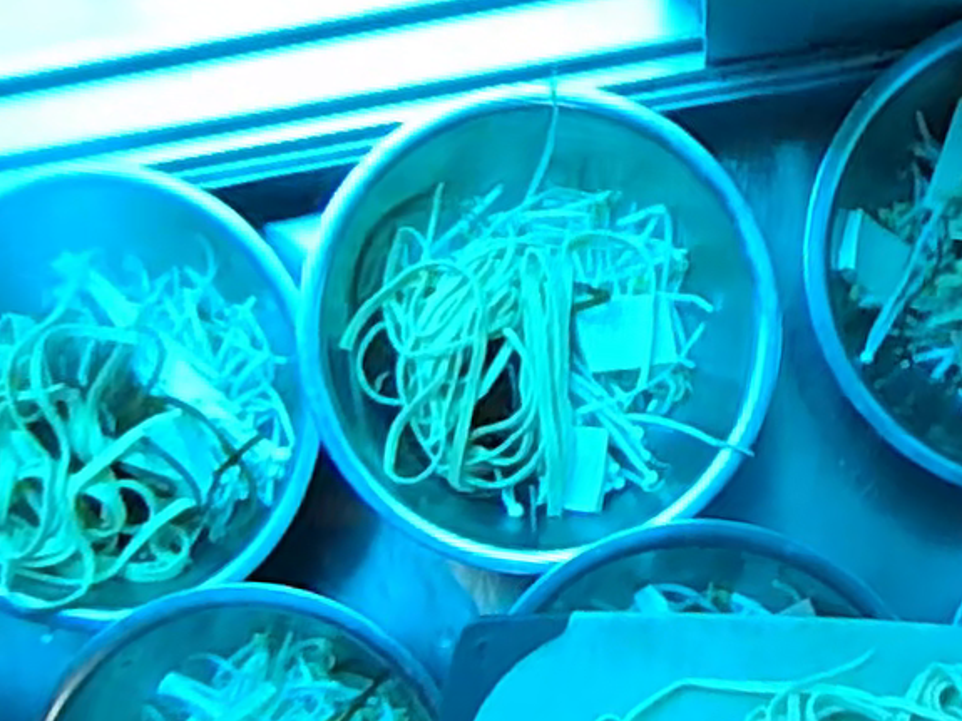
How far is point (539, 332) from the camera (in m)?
0.436
